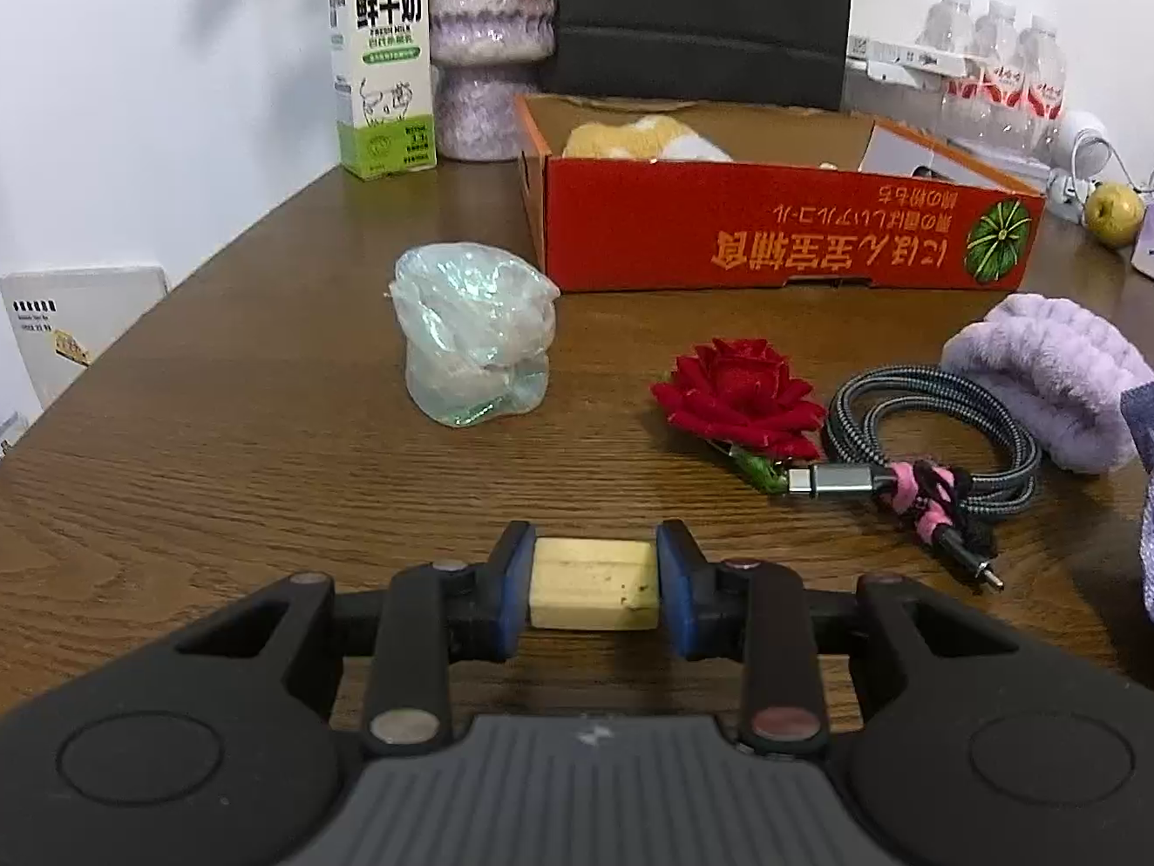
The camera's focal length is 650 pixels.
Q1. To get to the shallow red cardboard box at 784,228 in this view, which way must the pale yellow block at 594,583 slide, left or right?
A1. Right.

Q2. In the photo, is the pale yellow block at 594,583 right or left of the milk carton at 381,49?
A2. Right.

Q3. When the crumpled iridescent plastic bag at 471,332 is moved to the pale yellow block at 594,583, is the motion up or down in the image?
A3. Down.

